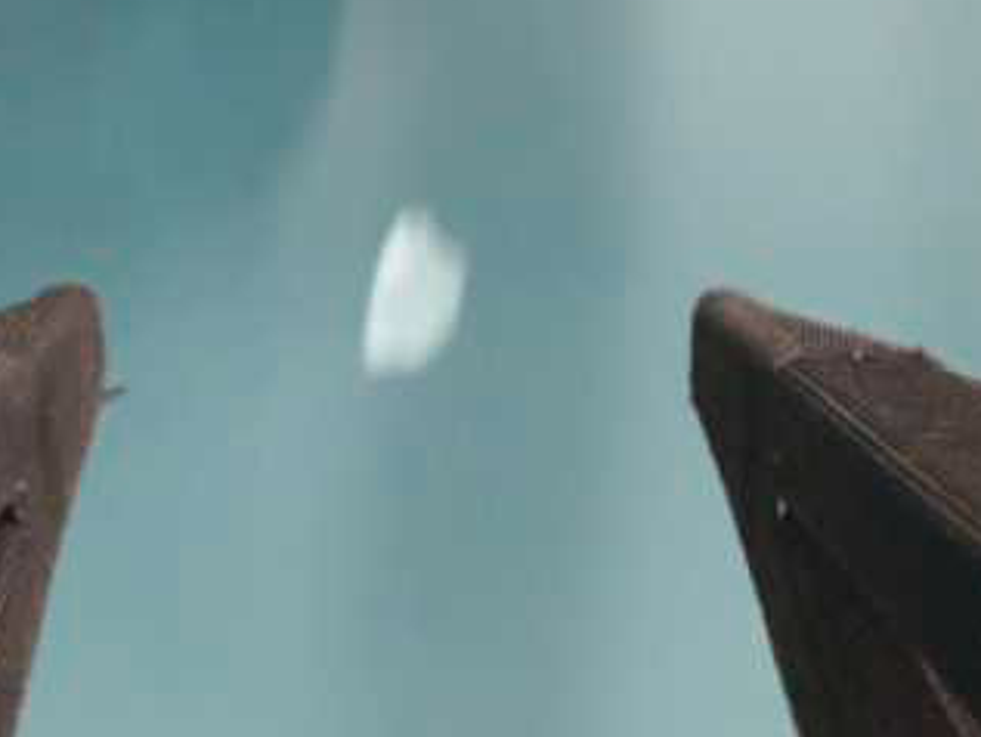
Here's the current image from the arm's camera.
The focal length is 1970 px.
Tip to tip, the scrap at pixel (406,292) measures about 22 mm.
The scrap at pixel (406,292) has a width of 13 mm.
